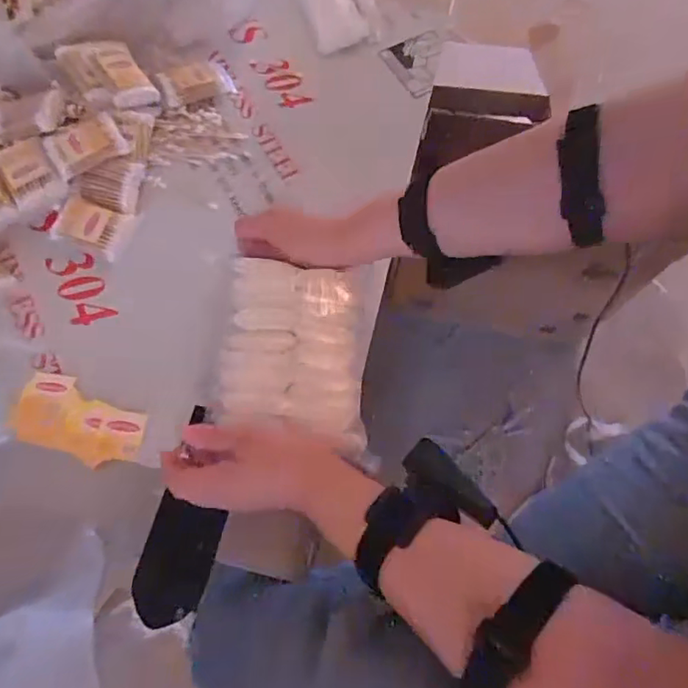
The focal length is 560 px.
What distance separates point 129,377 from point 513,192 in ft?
1.240

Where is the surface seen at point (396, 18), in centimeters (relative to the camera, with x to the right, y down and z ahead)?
(7.1, -44.0, 74.0)

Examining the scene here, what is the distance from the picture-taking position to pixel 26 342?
1.786 feet

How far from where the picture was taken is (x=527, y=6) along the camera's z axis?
4.471ft

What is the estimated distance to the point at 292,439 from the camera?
1.430 feet

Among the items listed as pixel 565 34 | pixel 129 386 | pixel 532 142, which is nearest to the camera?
pixel 532 142

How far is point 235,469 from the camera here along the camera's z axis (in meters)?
0.427

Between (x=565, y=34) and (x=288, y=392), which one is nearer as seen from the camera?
(x=288, y=392)

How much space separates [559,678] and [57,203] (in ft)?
1.954

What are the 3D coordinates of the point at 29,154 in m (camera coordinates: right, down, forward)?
(-0.324, -0.195, 0.568)

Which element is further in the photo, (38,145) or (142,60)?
(142,60)

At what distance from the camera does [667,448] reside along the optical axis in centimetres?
41.9

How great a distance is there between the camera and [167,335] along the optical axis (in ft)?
1.809

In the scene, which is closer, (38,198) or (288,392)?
(288,392)

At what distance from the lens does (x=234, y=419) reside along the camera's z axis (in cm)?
45.0

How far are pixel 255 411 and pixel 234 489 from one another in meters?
0.062

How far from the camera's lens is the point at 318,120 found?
0.676m

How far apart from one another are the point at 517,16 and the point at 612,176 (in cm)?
124.2

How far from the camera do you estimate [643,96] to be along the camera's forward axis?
33.8 centimetres

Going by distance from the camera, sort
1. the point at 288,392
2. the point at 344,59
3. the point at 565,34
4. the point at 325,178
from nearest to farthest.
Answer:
the point at 288,392 < the point at 325,178 < the point at 344,59 < the point at 565,34

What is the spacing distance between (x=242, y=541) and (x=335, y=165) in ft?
1.366

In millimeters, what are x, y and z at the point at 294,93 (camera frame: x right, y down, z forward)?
(-62, -311, 683)

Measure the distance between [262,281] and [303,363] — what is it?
88 millimetres
